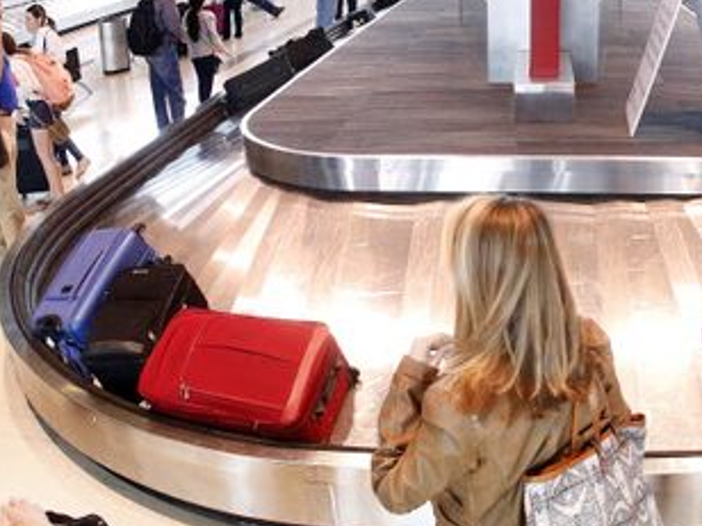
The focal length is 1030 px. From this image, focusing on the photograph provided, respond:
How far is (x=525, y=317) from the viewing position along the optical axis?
2147 millimetres

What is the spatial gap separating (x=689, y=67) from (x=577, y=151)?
3620 millimetres

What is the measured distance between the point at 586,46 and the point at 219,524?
631cm

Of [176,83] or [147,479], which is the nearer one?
[147,479]

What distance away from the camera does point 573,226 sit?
6.23 meters

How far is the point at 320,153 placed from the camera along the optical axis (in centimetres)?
692

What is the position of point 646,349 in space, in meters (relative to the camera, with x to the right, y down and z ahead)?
(1.44, 0.42, 4.91)

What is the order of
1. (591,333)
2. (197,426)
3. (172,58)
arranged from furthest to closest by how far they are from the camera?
1. (172,58)
2. (197,426)
3. (591,333)

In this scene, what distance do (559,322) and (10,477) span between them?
3524mm

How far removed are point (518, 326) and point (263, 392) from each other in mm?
2379

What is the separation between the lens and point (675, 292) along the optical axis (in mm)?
5342

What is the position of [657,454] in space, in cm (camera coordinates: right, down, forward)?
(122, 76, 401)

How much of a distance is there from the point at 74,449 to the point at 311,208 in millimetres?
2337

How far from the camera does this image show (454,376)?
227 centimetres

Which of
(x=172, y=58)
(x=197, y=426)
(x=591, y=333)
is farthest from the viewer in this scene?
(x=172, y=58)

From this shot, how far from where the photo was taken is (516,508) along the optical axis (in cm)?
238

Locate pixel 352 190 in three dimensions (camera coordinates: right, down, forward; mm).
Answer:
(30, -492, 6959)

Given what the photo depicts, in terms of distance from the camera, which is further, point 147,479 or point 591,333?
point 147,479

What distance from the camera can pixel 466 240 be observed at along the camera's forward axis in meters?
2.15

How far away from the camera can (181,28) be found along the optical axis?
10302mm

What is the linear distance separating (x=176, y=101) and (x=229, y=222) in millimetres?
4365

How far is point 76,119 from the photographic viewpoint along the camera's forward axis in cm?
1284

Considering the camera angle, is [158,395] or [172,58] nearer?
[158,395]
